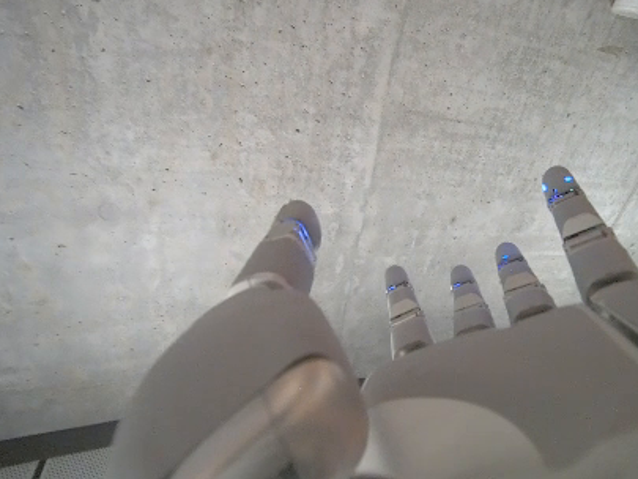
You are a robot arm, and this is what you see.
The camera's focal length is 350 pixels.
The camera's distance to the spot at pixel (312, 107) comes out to eight hundred eighty-seven millimetres.
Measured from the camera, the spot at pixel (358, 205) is one thousand fifty-one millimetres away.
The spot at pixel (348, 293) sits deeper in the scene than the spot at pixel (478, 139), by two hundred eighteen millimetres.
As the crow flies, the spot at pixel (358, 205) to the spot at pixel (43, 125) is seven hundred twenty millimetres.
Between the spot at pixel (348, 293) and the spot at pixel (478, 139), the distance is six hundred thirty-nine millimetres.
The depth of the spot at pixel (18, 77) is seven hundred seventy-five millimetres.
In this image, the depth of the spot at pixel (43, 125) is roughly eight hundred twenty-two millimetres.
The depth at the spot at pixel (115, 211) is nine hundred forty millimetres.
